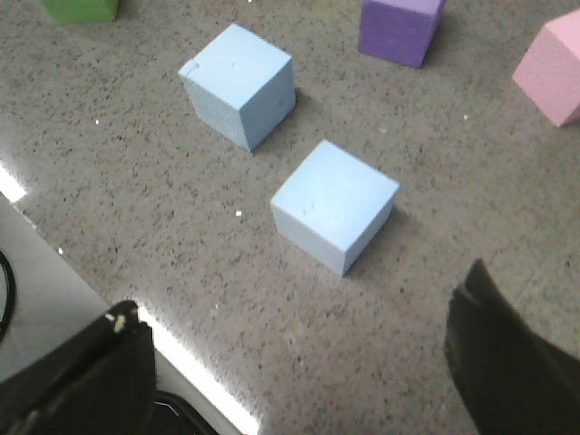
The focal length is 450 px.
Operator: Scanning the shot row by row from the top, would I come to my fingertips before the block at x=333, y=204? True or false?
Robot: False
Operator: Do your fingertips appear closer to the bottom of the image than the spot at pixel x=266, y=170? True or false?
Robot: True
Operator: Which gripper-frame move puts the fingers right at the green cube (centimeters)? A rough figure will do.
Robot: 20 to the left, 9 up, 37 forward
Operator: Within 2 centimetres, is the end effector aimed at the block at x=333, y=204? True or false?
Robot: False
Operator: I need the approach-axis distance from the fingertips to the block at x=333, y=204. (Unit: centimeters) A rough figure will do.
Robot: 16
